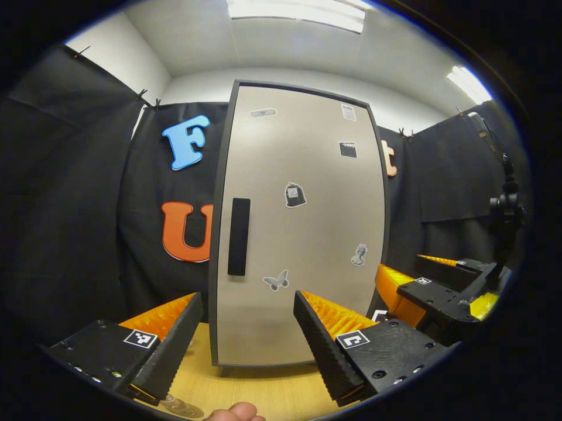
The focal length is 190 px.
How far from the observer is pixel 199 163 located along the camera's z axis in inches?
29.75

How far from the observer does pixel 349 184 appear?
338 mm

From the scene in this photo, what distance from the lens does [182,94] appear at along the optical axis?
824 mm

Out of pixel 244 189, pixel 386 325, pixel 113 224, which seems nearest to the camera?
pixel 386 325

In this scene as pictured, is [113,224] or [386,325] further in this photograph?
[113,224]

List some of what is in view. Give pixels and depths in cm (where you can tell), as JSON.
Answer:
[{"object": "door", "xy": [299, 234], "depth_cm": 30.8}, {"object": "dark stand", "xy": [506, 210]}, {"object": "handle", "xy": [239, 237], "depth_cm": 26.6}]

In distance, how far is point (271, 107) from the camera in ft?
1.098

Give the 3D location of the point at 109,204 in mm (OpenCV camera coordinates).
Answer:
(-739, -35, 558)

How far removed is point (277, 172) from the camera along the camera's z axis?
315 mm

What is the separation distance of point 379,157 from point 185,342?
46.0cm

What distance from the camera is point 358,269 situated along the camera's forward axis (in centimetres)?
32.2

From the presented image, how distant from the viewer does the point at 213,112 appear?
0.816 metres

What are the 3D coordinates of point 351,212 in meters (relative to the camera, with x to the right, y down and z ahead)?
(0.132, 0.004, 0.331)

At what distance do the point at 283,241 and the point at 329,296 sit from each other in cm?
15.2

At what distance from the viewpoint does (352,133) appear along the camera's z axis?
14.15 inches

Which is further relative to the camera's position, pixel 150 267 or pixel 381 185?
pixel 150 267

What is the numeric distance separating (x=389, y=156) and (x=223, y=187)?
3.196 feet

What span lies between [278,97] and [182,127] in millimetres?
672
